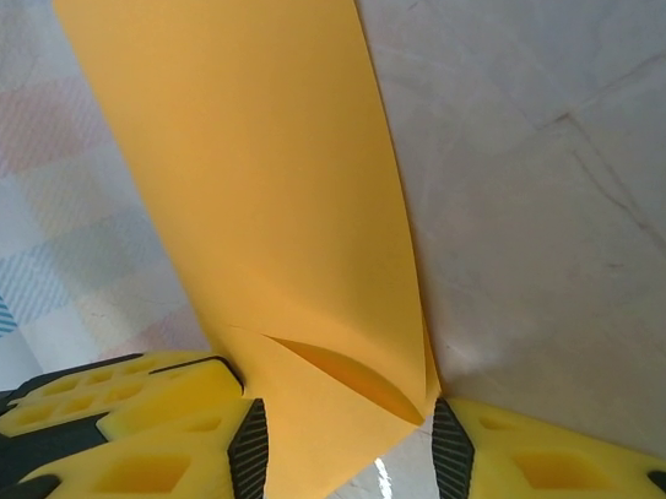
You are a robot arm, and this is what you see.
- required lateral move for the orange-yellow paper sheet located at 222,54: left
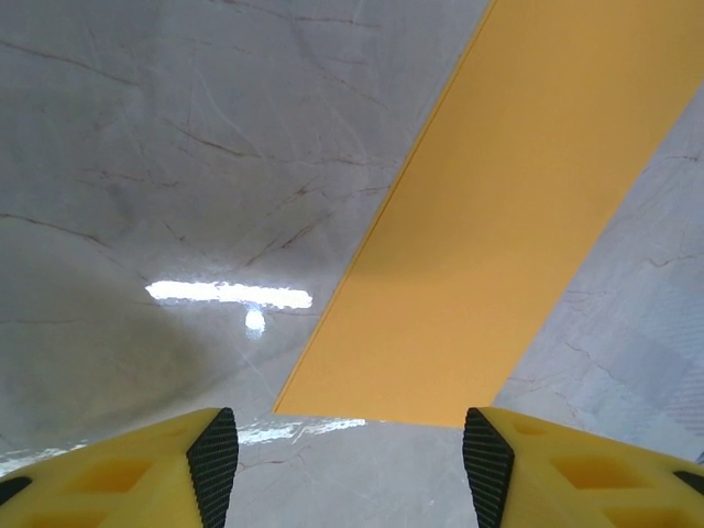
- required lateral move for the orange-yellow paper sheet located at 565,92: right
